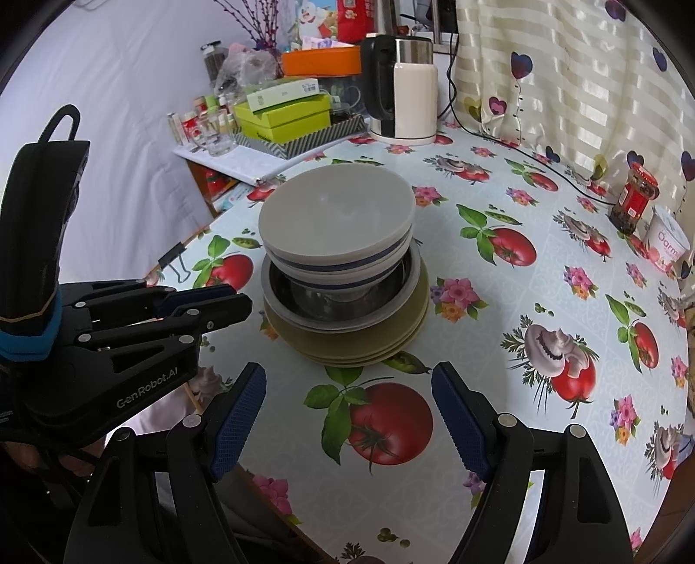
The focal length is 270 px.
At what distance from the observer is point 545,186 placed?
14.30 inches

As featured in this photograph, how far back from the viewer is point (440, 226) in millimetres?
309

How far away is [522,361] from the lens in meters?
0.20

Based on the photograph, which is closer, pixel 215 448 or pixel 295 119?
pixel 215 448

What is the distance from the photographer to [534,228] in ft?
0.97

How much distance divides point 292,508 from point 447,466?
122mm

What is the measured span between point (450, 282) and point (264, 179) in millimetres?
386

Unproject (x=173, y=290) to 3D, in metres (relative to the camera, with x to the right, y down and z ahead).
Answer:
(-0.109, -0.003, 0.143)

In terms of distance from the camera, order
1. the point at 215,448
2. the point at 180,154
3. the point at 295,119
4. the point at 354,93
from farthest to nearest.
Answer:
the point at 180,154 > the point at 354,93 > the point at 295,119 > the point at 215,448

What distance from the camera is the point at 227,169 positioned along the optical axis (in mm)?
507

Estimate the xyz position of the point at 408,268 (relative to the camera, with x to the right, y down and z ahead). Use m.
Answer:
(0.048, -0.020, 0.203)

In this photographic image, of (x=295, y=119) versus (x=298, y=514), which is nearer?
(x=298, y=514)

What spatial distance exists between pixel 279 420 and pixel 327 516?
8.9cm

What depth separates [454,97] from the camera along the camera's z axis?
1.536 feet

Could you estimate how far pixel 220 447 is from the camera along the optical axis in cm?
6.6

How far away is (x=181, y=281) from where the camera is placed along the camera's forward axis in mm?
309

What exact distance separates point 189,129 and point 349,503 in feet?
3.52

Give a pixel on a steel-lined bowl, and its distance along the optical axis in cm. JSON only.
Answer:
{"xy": [304, 300], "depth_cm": 21.3}
